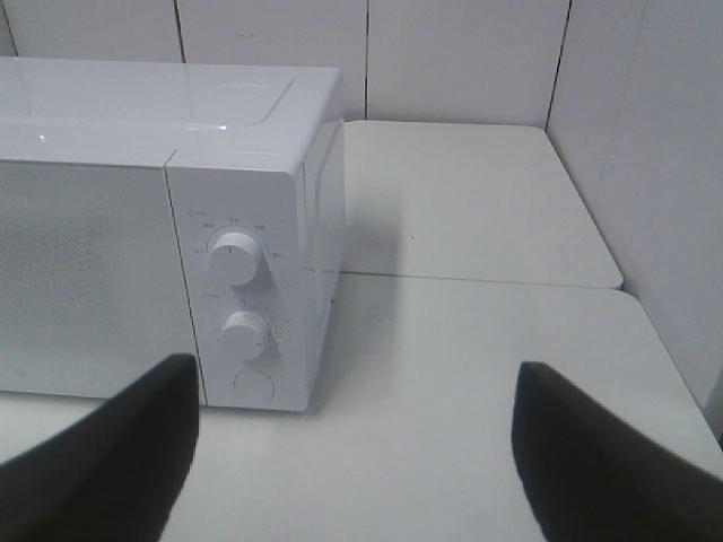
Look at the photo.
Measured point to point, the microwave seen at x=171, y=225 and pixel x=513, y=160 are 28.5 inches apart.
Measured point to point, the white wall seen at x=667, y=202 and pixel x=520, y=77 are 21.1 inches apart.
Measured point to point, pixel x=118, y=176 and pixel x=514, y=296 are 18.1 inches apart.
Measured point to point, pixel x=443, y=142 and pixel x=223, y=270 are 28.9 inches apart.
